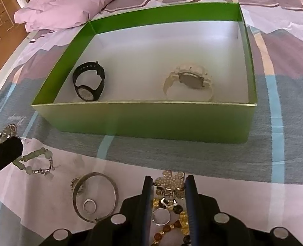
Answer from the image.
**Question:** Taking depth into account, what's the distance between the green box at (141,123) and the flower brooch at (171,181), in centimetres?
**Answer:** about 9.0 centimetres

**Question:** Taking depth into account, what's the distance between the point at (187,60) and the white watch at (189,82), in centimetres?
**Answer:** about 6.5 centimetres

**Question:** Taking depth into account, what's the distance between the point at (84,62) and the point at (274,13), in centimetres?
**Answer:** about 40.3 centimetres

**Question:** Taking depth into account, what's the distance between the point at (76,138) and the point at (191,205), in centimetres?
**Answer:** about 21.7 centimetres

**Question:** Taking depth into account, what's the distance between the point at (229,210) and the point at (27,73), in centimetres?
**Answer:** about 54.7 centimetres

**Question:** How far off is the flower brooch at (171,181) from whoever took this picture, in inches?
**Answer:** about 4.8 inches

